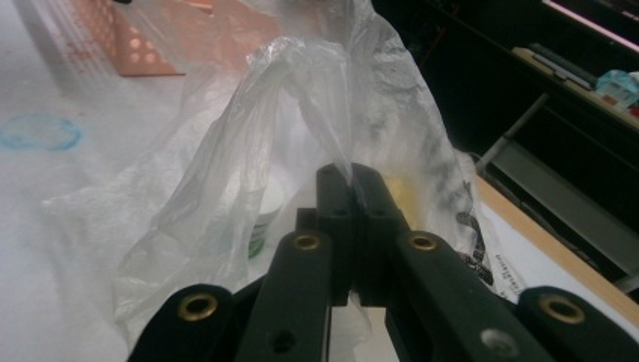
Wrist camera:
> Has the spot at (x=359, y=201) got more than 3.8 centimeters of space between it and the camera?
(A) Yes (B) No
(A)
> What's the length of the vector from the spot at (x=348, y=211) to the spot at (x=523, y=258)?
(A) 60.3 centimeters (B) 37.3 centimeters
(B)
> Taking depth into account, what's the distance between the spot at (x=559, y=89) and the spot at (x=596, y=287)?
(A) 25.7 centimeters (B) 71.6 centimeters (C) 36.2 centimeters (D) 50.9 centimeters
(B)
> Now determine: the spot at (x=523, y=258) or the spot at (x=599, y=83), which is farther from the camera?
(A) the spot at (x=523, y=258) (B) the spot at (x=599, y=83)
(B)
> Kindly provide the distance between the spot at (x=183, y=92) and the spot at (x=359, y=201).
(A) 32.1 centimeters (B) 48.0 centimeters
(A)
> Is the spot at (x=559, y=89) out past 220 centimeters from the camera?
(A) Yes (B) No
(B)
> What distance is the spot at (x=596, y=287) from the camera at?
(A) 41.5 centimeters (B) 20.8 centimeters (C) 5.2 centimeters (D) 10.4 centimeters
(A)
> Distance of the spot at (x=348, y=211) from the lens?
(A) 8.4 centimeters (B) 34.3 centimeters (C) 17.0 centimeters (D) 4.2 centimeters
(A)
